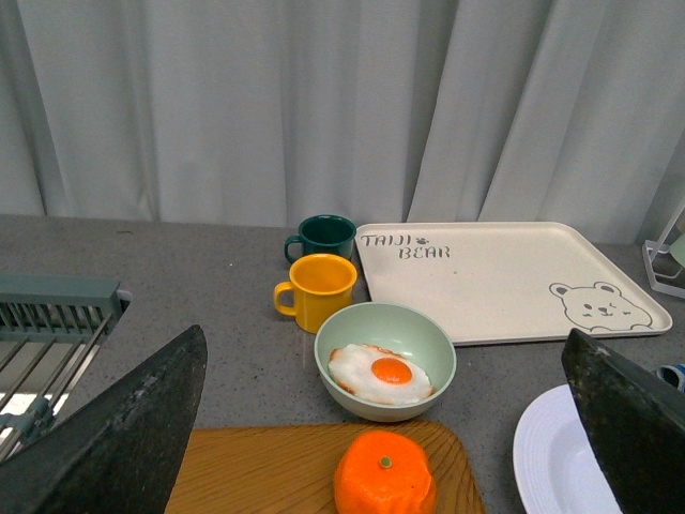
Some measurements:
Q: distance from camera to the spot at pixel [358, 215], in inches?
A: Somewhere near 27.3 inches.
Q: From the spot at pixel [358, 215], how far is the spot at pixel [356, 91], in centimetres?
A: They're about 19.3 centimetres apart.
